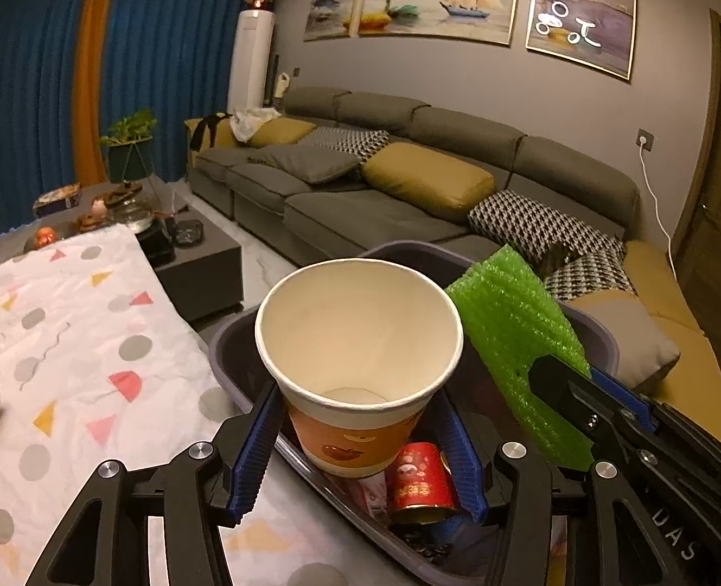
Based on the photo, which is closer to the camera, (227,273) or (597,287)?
(597,287)

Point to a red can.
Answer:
[420, 482]

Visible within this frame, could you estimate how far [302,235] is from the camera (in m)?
1.370

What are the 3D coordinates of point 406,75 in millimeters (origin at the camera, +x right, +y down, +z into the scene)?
(299, -1428, 1814)

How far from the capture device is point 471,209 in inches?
52.66

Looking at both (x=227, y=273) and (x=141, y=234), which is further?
(x=227, y=273)

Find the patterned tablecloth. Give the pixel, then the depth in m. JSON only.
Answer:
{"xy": [91, 341], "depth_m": 0.216}

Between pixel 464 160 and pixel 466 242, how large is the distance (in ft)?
2.063

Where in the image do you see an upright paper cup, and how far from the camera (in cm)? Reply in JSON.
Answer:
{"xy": [360, 351], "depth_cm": 13.6}

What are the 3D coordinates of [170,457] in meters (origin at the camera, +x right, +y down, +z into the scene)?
(-0.117, 0.100, 0.159)

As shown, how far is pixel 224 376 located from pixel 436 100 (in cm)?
206.8

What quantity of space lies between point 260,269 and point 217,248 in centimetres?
66.9

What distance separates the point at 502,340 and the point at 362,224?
3.701ft

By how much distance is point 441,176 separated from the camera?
1.415m

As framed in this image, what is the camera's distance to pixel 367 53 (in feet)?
6.373

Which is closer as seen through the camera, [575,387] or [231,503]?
[231,503]

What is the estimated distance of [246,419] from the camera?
0.276 feet

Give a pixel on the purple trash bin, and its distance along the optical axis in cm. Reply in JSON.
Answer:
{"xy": [233, 351], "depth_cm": 20.5}

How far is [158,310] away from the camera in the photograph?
269 millimetres

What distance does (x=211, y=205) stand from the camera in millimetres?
2137

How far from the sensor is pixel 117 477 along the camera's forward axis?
2.08 inches
